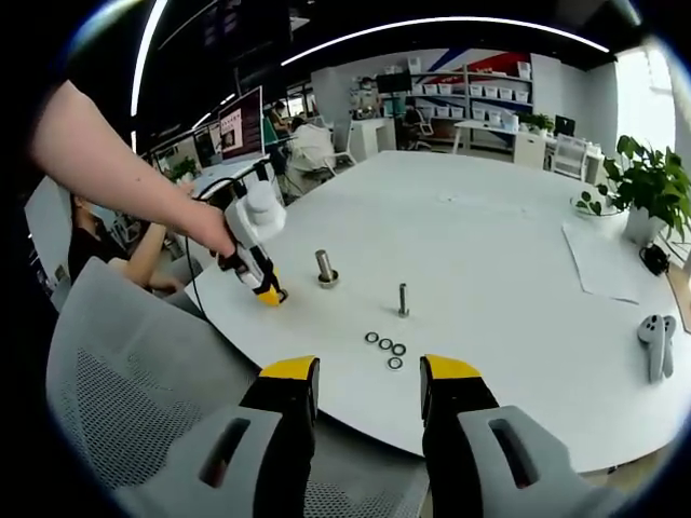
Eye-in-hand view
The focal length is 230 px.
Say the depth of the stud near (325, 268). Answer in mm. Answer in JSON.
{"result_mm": 378}

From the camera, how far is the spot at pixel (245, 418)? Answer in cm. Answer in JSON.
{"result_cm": 5.3}

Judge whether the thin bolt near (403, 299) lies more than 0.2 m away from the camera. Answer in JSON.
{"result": true}

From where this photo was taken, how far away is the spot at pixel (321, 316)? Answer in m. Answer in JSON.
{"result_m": 0.346}

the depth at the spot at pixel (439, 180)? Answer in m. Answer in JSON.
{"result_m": 0.722}

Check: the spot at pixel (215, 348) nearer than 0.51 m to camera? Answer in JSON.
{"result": true}

